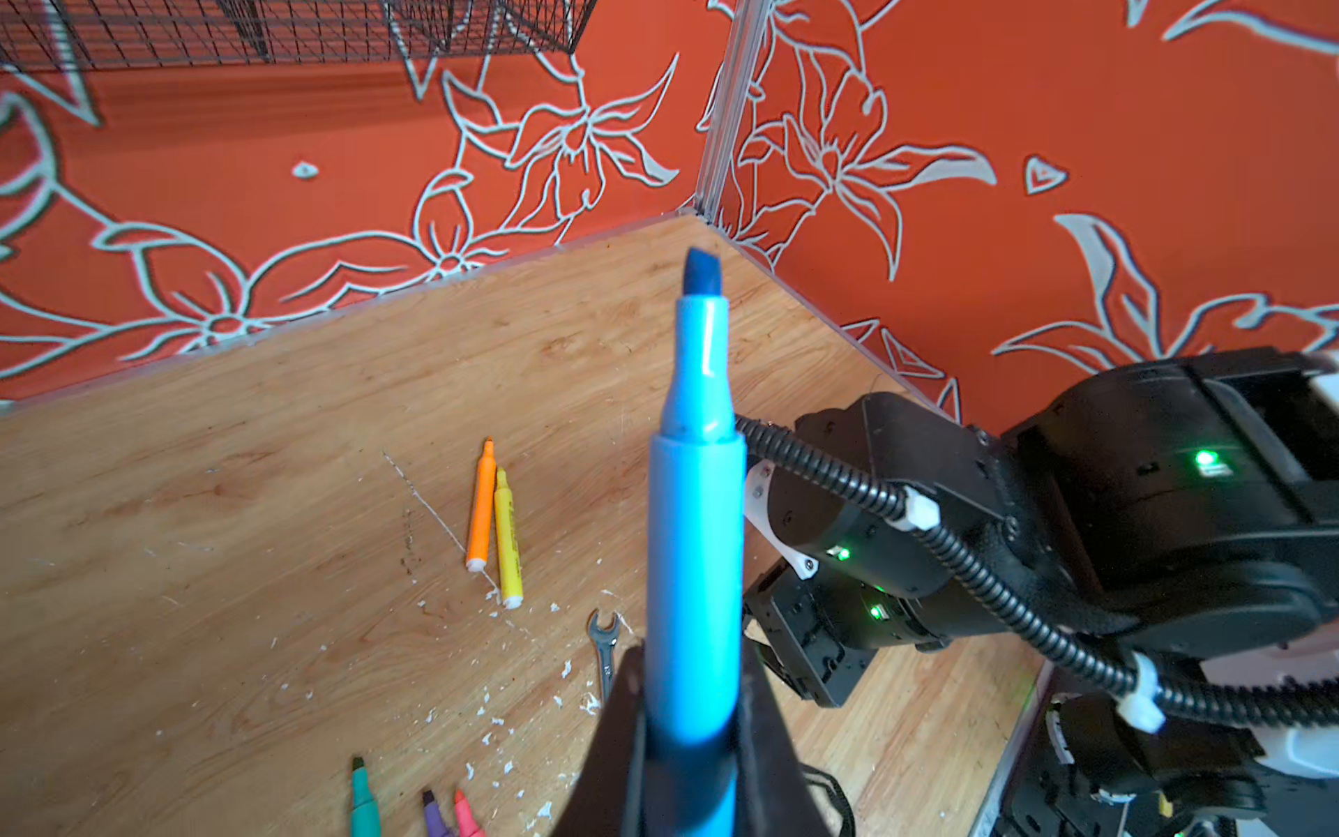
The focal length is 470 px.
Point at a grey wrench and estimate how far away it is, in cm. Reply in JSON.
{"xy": [602, 635], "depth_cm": 37.4}
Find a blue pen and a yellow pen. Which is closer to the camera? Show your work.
Blue pen: at (694, 527), depth ≈ 6.7 cm
Yellow pen: at (509, 559), depth ≈ 38.6 cm
Depths: 6.7 < 38.6
Answer: blue pen
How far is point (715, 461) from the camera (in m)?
0.067
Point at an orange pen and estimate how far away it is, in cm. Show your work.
Position in the image: (481, 521)
Edges: (475, 571), (492, 439)
Size in pixels = √((492 - 475)² + (571 - 439)²) = 133 px
True size ≈ 11.7 cm
Distance = focal length · true size / size in pixels = 470 · 11.7 / 133 = 41.3 cm
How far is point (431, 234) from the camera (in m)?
0.573
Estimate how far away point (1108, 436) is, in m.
0.168
